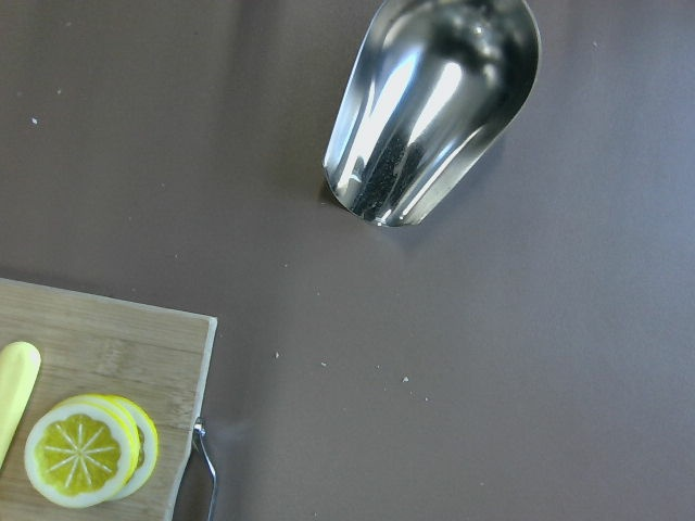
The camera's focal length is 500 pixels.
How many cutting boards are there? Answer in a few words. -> One cutting board
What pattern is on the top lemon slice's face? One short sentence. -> It has pale lines radiating from the center.
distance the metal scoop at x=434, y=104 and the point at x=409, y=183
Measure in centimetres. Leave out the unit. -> 4.9
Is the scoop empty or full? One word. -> Empty
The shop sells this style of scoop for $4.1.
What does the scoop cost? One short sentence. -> The scoop costs $4.1.
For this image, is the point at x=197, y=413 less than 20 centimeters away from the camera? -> No.
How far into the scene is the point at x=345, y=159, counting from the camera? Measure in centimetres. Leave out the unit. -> 29.4
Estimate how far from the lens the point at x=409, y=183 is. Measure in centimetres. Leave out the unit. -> 29.6
